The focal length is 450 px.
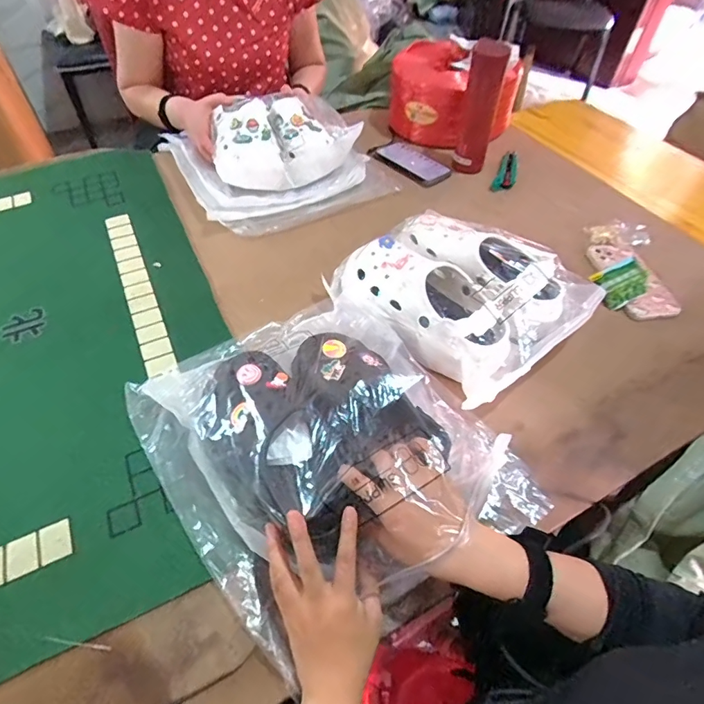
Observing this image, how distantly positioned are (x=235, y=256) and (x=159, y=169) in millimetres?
305

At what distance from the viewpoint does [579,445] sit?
544mm

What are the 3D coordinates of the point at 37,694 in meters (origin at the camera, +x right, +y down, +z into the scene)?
(-0.268, 0.292, 0.380)

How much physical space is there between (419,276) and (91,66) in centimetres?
178.3

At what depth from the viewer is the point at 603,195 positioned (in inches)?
32.96

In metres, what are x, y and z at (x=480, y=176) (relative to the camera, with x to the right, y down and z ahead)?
(0.249, -0.340, 0.864)

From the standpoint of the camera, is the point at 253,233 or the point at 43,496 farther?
the point at 253,233

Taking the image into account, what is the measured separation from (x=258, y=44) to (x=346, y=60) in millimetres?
807

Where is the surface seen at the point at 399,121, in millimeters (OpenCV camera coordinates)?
(98, -476, 922)

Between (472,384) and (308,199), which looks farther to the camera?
(308,199)

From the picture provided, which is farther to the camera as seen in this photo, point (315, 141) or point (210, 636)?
point (315, 141)

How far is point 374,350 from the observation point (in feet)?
1.866

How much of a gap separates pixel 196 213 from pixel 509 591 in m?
0.730

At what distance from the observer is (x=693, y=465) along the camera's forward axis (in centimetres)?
52.2

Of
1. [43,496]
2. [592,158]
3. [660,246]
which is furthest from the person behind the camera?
[592,158]

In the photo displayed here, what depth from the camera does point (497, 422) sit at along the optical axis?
55.0 centimetres

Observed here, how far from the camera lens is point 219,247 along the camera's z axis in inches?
28.82

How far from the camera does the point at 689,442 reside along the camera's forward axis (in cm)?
54.8

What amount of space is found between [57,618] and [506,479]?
0.471 meters

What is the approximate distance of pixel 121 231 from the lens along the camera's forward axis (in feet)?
2.389

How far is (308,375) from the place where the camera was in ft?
1.639

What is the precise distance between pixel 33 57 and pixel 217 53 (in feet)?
4.626

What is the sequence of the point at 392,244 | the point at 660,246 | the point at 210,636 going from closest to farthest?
the point at 210,636, the point at 392,244, the point at 660,246
